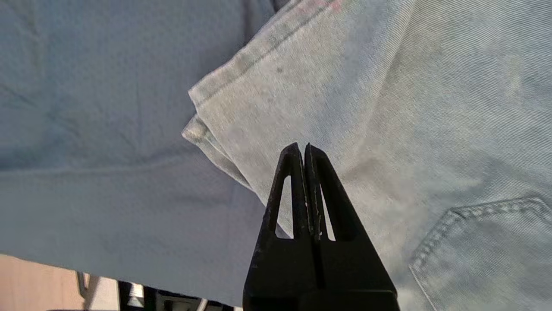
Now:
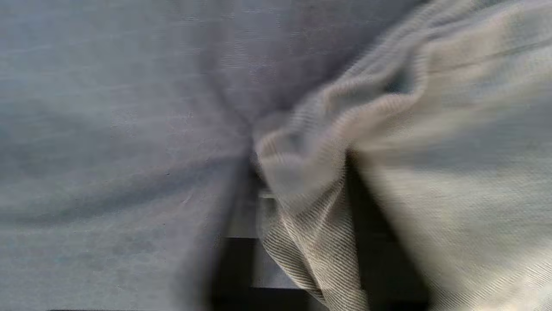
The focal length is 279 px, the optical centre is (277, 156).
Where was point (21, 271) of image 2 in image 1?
[123, 193]
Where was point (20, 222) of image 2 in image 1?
[122, 164]
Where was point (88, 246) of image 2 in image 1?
[147, 173]
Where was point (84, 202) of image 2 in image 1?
[145, 151]
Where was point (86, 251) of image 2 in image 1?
[147, 176]
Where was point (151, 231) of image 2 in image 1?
[172, 161]
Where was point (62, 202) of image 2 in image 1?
[137, 152]
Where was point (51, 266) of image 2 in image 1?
[134, 188]
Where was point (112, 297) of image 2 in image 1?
[159, 204]
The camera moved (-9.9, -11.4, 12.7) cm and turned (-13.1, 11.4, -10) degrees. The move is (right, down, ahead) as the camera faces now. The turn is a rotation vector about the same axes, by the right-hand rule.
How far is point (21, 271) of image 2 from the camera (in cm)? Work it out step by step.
In image 1: (123, 193)
Lens distortion: small
Without the rotation = (123, 193) rotated by (13.1, -11.4, 10) degrees = (40, 93)
Parallax in y = 93 - 271 = -178 px
Pixels from centre = 93 - 156 = -63 px
Depth = (focal length * move down - pixels from centre * move ahead) / parallax = (279 * (-11.4) - (-63) * 12.7) / (-178) = (-3180.6 - (-800.1)) / (-178) = -2380.5 / (-178) = 13.4 cm
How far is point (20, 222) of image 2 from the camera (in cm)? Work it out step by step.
In image 1: (122, 164)
Lens distortion: small
Without the rotation = (122, 164) rotated by (13.1, -11.4, 10) degrees = (39, 58)
Parallax in y = 58 - 222 = -164 px
Pixels from centre = 58 - 156 = -98 px
Depth = (focal length * move down - pixels from centre * move ahead) / parallax = (279 * (-11.4) - (-98) * 12.7) / (-164) = (-3180.6 - (-1244.6)) / (-164) = -1936 / (-164) = 11.8 cm
